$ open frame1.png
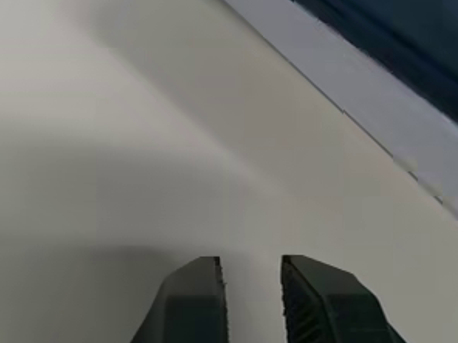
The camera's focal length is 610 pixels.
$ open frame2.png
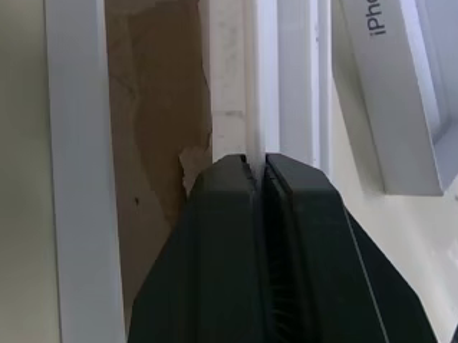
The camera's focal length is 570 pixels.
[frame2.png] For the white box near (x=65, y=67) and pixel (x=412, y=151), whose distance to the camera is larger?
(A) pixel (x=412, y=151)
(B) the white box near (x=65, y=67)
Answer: (A)
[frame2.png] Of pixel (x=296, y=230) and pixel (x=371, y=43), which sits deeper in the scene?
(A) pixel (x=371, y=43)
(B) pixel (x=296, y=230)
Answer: (A)
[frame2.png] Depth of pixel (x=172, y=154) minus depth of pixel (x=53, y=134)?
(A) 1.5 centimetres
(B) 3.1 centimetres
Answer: (B)
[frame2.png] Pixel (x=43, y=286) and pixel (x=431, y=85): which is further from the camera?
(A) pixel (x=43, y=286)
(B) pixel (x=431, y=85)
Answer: (B)
